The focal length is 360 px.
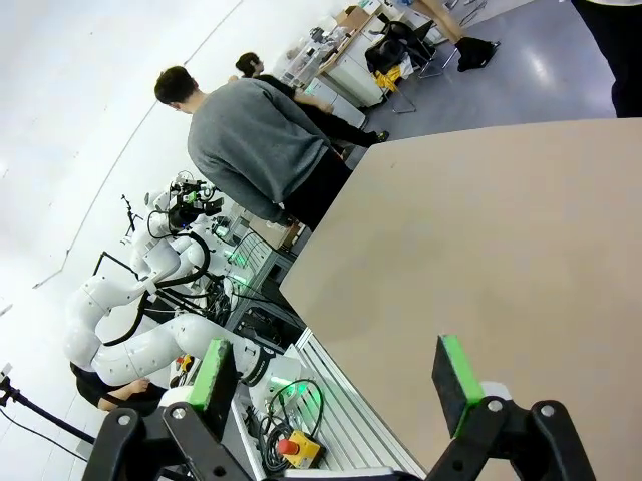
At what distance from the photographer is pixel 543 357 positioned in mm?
366

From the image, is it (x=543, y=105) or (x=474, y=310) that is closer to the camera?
(x=474, y=310)

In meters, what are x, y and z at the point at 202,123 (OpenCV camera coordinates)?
(-0.501, -0.516, 1.389)

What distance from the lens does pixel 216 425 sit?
114 millimetres

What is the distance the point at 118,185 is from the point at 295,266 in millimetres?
3215

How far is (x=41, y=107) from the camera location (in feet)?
9.453

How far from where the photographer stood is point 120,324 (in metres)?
2.883

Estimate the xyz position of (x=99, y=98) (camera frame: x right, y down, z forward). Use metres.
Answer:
(-2.395, -1.604, 3.137)

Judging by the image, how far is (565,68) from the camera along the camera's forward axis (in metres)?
1.755

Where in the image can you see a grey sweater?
(262, 151)

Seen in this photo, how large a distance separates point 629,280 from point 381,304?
0.463 m

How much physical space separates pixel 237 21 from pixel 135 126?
1631 millimetres

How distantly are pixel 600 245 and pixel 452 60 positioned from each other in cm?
358.3

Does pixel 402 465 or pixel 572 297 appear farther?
pixel 402 465

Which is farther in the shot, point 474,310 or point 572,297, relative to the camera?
point 474,310

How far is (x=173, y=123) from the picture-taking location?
11.582 ft

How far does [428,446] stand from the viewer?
1.397 ft

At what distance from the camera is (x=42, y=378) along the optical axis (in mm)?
2143
